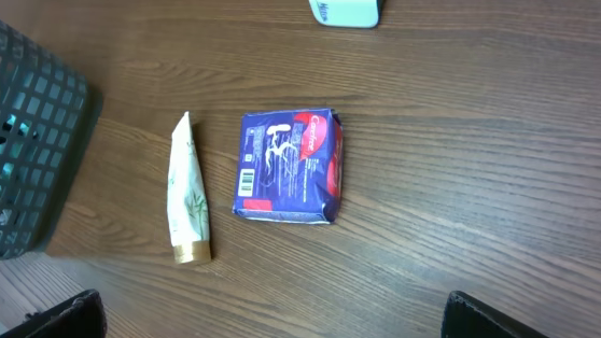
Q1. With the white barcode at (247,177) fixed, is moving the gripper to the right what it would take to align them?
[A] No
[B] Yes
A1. [A]

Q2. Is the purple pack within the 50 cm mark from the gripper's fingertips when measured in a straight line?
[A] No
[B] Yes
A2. [B]

